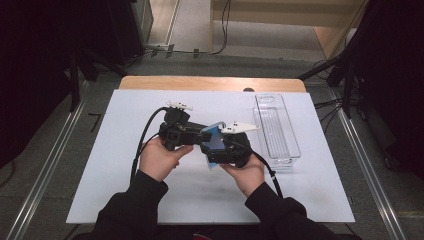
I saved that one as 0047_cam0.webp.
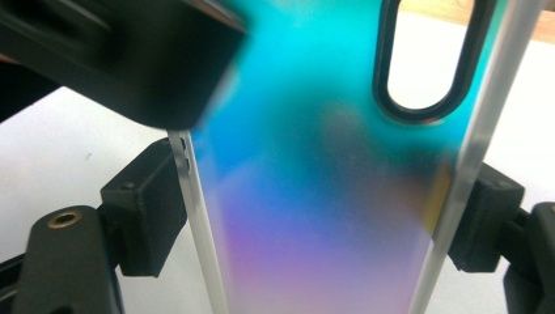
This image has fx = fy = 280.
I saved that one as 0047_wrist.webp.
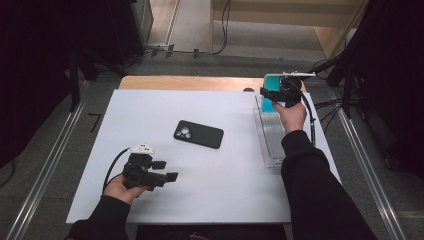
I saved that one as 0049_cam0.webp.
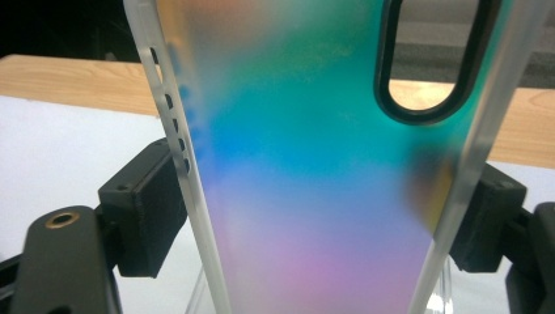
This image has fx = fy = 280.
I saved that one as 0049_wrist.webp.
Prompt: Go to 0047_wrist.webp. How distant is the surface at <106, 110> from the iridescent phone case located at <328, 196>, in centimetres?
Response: 34.3

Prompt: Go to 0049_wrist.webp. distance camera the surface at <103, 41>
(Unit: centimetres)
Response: 139.3

